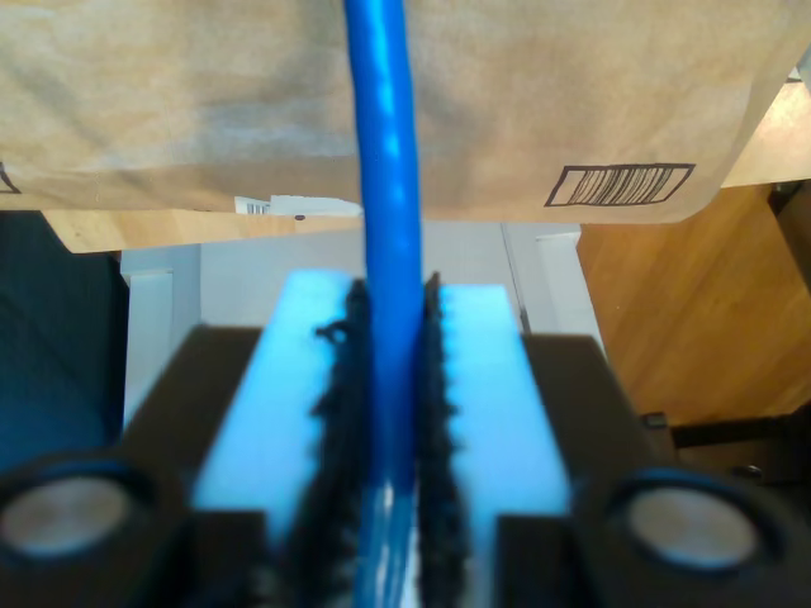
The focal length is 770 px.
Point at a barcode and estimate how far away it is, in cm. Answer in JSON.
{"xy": [615, 184], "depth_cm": 41.2}
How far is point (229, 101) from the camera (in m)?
0.355
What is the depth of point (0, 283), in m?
1.222
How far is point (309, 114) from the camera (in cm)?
35.9
